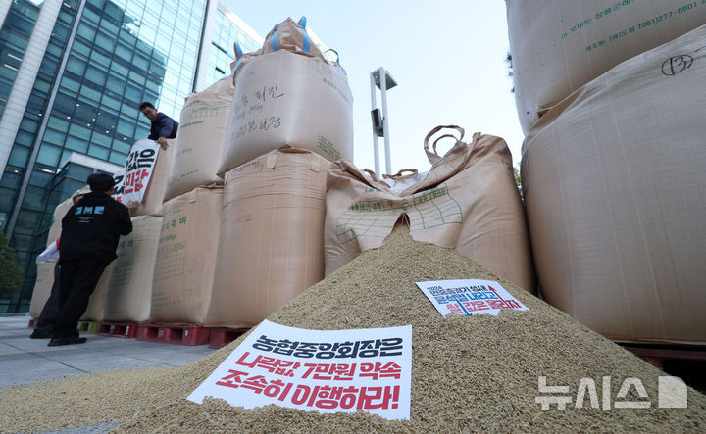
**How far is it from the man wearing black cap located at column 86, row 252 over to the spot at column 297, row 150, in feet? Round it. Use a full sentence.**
The direct distance between the man wearing black cap located at column 86, row 252 and the spot at column 297, row 150 works out to 8 feet.

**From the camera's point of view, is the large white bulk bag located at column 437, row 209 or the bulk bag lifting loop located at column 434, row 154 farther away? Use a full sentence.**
Between the bulk bag lifting loop located at column 434, row 154 and the large white bulk bag located at column 437, row 209, the object deeper in the scene is the bulk bag lifting loop.

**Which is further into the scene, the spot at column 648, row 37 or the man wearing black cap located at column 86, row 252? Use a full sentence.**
Between the spot at column 648, row 37 and the man wearing black cap located at column 86, row 252, the greater distance from the camera belongs to the man wearing black cap located at column 86, row 252.

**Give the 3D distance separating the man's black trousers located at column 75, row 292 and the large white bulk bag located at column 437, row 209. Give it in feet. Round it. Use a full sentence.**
Measured in 3D, the distance from the man's black trousers located at column 75, row 292 to the large white bulk bag located at column 437, row 209 is 11 feet.

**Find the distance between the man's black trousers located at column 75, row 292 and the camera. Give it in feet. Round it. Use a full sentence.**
The camera sees the man's black trousers located at column 75, row 292 at a depth of 11 feet.

